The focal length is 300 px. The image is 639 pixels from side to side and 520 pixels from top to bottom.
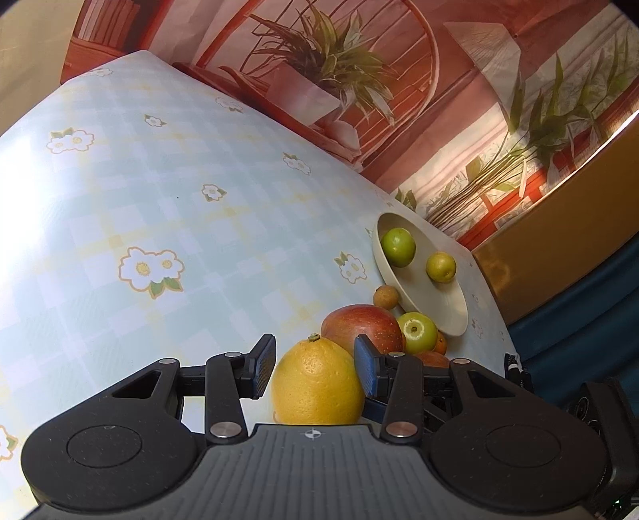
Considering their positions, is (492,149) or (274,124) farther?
(492,149)

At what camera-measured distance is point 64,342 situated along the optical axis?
117 millimetres

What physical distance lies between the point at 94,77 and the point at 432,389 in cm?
43.0

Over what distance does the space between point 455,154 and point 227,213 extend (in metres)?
0.602

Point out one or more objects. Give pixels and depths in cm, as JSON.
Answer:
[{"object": "red apple", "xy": [359, 325], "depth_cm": 20.3}, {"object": "cream bowl", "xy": [439, 307], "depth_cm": 40.1}, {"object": "big yellow citrus", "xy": [315, 388], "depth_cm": 13.6}, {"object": "green fruit", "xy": [397, 247], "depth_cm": 34.2}]

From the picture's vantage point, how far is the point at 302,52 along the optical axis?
434mm

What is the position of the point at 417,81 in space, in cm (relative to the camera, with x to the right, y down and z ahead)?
(20.5, -37.1, 47.6)

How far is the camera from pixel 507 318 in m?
0.904

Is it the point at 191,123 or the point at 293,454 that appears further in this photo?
the point at 191,123

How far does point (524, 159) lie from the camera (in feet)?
2.003

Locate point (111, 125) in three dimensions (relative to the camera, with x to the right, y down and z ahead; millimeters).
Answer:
(-193, -139, 213)

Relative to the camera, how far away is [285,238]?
0.925ft

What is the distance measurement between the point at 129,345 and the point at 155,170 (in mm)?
155

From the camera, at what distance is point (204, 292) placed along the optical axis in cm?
19.5

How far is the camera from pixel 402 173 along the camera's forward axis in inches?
26.37

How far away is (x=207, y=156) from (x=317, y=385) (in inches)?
9.80

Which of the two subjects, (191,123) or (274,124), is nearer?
(191,123)

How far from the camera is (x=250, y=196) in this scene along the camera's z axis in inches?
11.16
